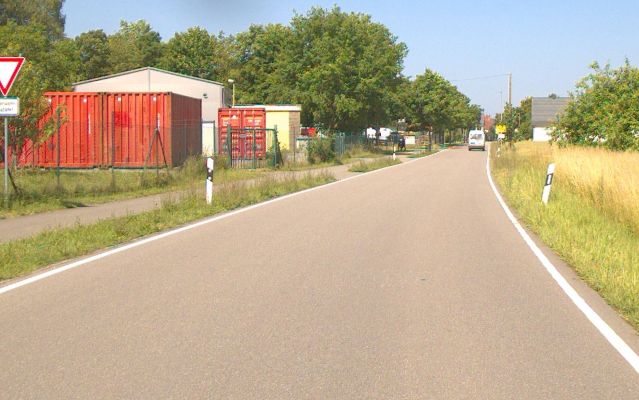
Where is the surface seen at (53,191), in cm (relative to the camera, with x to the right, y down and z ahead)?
(-598, -20, 2109)

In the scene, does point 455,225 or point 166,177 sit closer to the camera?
point 455,225

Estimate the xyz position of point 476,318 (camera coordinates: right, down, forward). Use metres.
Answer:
(1.36, 0.98, 7.91)

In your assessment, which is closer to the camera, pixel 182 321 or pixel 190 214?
pixel 182 321

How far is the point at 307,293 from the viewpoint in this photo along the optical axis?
29.7 feet

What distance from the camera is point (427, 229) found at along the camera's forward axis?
15577 millimetres

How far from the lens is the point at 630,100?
40662mm

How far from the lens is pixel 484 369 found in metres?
6.12

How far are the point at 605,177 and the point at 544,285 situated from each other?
1092 cm

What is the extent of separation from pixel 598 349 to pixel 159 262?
20.3 feet

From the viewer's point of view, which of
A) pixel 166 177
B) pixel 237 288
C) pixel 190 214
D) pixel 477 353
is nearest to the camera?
pixel 477 353

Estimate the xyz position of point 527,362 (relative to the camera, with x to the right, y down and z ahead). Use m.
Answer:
(1.43, 1.07, 6.27)

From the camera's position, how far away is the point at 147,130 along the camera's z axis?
33.0 meters

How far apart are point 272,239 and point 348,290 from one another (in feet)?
16.3

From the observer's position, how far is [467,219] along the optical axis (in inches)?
693

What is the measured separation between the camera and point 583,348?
6619 millimetres

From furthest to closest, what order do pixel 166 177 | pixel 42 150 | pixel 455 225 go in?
pixel 42 150 > pixel 166 177 > pixel 455 225

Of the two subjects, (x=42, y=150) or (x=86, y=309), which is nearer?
(x=86, y=309)

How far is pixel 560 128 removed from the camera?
43946 mm

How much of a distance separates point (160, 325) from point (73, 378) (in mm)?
1695

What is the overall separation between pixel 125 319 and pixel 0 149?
69.9 feet

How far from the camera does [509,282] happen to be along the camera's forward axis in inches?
382

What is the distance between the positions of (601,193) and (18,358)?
16.6m
